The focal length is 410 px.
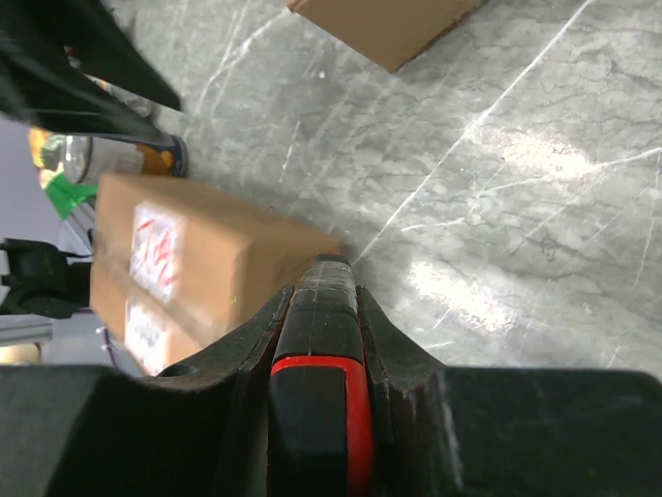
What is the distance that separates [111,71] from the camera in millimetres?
287

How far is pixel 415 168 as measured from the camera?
28.5cm

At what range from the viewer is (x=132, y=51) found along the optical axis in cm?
27.0

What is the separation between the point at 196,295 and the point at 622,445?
0.281 metres

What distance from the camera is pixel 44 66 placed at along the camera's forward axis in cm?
22.3

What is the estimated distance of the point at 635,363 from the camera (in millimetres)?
203

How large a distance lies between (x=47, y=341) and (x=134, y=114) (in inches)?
29.82

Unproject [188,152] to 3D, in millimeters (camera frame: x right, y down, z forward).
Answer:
(-178, -111, 481)

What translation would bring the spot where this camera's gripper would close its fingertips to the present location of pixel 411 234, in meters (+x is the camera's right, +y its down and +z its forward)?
(0.056, -0.027, 0.138)

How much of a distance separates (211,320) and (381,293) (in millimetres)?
121

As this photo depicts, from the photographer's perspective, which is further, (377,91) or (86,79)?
(377,91)

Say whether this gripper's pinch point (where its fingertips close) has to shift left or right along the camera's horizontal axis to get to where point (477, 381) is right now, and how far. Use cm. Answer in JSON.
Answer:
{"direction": "right", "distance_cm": 1.7}

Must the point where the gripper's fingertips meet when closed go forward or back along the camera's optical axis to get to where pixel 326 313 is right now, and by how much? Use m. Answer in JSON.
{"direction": "back", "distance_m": 0.049}

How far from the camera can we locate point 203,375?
0.073 meters

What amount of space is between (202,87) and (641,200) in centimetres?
43.6

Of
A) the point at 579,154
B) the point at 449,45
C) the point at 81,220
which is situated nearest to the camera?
the point at 579,154

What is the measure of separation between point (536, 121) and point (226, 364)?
0.228 meters

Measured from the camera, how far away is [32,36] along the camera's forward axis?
0.218m

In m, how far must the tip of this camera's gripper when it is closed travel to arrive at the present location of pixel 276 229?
0.153

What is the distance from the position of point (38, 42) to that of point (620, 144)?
31.7cm

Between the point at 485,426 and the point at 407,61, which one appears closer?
the point at 485,426

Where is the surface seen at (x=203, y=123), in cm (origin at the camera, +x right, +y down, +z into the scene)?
(-15.5, -14.0, 46.2)

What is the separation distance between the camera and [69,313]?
507 mm

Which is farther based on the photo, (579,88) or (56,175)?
(56,175)

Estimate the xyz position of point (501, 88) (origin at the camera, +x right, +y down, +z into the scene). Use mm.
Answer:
(100, -97, 248)

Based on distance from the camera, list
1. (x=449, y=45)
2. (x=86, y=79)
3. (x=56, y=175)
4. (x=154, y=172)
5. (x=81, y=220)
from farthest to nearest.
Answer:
(x=81, y=220), (x=56, y=175), (x=154, y=172), (x=449, y=45), (x=86, y=79)

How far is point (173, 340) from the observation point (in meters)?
0.306
